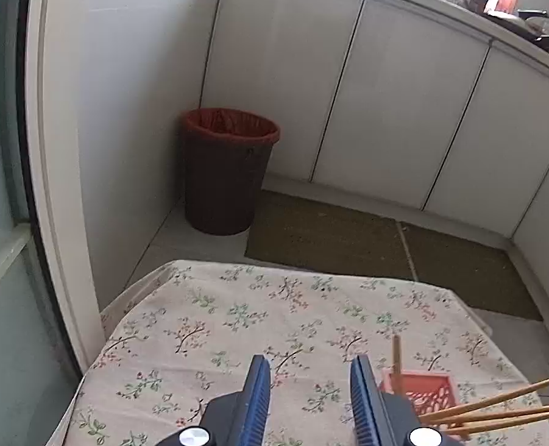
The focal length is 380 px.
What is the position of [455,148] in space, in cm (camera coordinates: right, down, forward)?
(58.0, -26.0, 111.4)

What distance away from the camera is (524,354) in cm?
85.3

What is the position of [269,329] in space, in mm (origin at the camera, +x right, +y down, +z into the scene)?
(-8, 132, 457)

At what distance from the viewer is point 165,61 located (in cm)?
75.9

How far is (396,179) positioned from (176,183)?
0.71 meters

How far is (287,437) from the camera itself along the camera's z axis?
13.31 inches

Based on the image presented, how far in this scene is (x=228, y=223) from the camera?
1.05 meters

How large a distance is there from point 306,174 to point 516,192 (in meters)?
0.77

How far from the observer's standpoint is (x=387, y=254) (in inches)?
44.56

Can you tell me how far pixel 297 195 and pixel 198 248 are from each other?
43.2 centimetres

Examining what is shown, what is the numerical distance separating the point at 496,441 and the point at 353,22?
1045 millimetres

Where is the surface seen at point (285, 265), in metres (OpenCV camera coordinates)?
(0.029, 0.114, 0.999)

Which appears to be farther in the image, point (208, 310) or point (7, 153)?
point (208, 310)

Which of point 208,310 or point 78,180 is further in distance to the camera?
point 208,310

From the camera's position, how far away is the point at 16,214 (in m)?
0.25

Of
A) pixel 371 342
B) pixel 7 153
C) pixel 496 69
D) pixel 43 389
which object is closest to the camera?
pixel 7 153

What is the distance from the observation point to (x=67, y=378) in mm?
358

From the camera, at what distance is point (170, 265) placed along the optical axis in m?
0.54

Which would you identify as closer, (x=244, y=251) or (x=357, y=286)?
(x=357, y=286)

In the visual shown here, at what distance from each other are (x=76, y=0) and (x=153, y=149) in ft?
2.08

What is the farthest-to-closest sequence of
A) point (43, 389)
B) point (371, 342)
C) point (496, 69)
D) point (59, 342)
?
point (496, 69) → point (371, 342) → point (59, 342) → point (43, 389)

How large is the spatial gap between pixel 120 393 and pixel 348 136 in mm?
999

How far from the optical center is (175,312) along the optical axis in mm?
456
